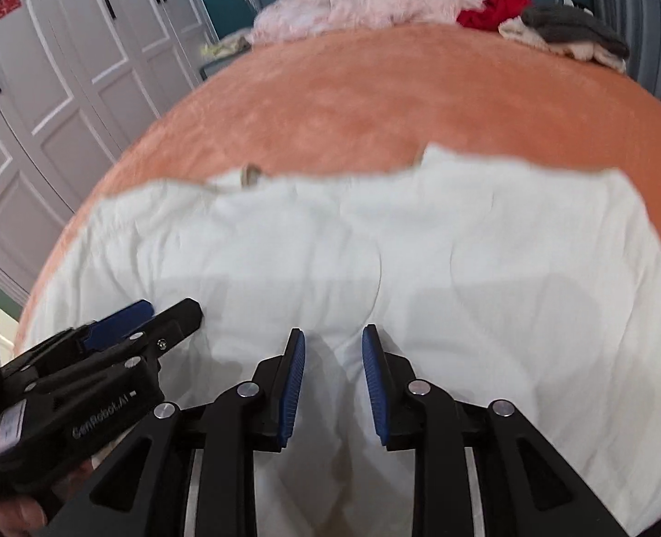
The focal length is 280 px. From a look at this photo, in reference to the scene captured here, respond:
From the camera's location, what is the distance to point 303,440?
11.6cm

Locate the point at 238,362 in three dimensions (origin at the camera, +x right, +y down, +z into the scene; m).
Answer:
(-0.050, 0.051, 0.142)

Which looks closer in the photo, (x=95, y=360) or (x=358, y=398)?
(x=95, y=360)

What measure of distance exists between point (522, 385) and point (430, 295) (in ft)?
0.226

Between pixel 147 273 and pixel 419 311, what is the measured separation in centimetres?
20.1

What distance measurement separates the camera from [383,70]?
44.2 centimetres

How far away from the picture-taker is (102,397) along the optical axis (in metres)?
0.064

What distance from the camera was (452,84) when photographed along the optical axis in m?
0.353

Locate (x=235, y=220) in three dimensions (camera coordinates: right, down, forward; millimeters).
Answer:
(-73, -37, 208)

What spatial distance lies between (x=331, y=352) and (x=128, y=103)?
1556 millimetres

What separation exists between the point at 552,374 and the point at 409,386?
0.303ft

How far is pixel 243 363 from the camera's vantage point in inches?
5.56

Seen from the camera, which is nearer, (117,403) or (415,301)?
(117,403)

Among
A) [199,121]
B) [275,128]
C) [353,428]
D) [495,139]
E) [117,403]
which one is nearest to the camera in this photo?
[117,403]

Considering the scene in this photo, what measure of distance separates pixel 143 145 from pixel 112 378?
677 mm

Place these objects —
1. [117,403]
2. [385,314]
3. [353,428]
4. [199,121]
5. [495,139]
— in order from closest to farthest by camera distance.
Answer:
[117,403] → [353,428] → [385,314] → [495,139] → [199,121]

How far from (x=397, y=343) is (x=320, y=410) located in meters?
0.049

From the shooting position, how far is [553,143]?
0.760ft

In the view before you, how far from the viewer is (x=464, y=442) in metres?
0.063

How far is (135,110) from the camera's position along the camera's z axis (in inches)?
39.97

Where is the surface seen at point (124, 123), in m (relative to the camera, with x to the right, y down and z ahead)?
(-1.005, -0.701, 0.971)

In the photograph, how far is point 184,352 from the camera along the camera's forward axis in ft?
0.498

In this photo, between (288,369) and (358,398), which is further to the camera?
(358,398)
